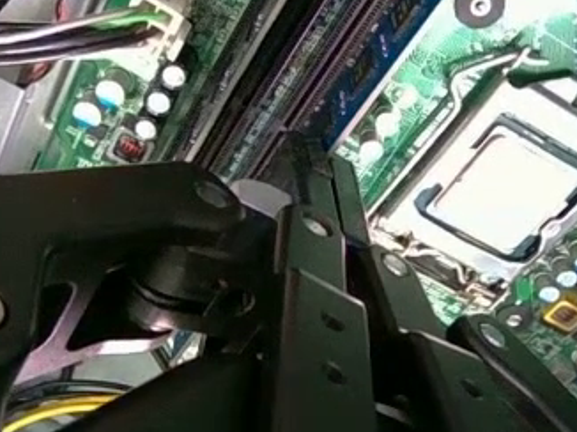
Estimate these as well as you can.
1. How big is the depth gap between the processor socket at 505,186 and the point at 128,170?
0.084 m
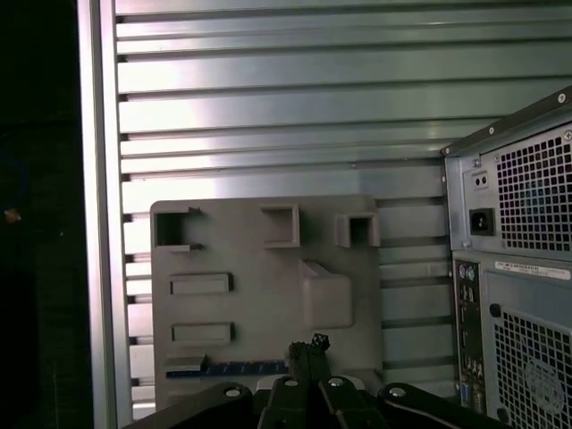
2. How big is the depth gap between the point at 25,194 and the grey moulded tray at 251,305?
0.818 m
